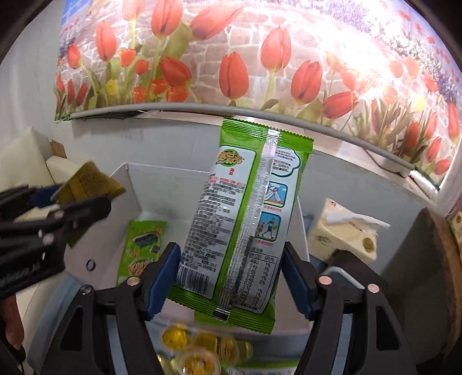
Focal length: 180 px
[INFO] estimated width of the yellow-green snack packet located at [228, 271]: 0.06 m
[INFO] farther target (the tissue box located at [326, 238], the yellow-green snack packet located at [228, 271]): The tissue box
[INFO] the yellow-green snack packet located at [228, 271] / the tissue box located at [326, 238] distance: 0.23 m
